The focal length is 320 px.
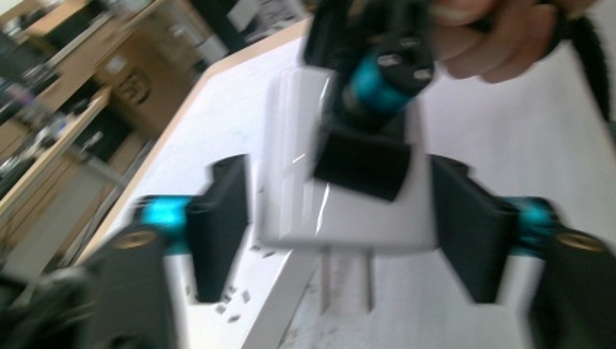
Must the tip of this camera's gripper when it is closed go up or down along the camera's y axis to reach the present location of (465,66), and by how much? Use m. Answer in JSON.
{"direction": "up", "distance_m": 0.055}

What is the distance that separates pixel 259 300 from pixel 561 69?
0.248 m

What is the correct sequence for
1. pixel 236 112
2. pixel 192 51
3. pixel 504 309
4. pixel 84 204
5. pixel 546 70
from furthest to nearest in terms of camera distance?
1. pixel 192 51
2. pixel 84 204
3. pixel 236 112
4. pixel 546 70
5. pixel 504 309

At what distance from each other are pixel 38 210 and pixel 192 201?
1.931 metres

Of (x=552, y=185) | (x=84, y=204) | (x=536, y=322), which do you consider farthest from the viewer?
(x=84, y=204)

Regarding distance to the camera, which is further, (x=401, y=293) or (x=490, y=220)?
(x=401, y=293)

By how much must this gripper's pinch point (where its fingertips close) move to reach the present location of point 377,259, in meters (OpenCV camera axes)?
(0.032, 0.046, 0.080)

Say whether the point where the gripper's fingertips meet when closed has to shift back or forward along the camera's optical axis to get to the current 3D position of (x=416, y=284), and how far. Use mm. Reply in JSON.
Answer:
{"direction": "forward", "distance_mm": 59}

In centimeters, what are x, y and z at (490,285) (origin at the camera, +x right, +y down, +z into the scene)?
(4.2, 2.6, 7.2)

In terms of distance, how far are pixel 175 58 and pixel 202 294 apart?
9.953ft

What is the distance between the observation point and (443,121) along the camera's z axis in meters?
0.234

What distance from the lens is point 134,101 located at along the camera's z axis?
2.403m

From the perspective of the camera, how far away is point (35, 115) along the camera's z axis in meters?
1.352

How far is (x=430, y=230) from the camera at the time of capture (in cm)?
8.9

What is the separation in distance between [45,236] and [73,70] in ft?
4.282

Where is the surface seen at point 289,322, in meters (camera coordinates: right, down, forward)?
(-0.010, 0.092, 0.194)

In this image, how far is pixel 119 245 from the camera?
0.064 meters

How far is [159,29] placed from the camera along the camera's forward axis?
2614 millimetres

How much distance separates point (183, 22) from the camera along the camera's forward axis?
2617mm

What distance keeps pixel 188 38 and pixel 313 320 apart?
304.7 cm

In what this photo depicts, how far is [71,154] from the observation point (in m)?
1.632

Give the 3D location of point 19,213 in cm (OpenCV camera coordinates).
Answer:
(-135.6, 18.7, 147.4)

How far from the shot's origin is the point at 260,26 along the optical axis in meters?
2.726

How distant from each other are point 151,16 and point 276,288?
9.896ft

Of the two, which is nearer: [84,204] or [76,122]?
[76,122]

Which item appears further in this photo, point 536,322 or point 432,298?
point 432,298

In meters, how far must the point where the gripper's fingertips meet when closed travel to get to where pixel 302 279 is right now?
0.109
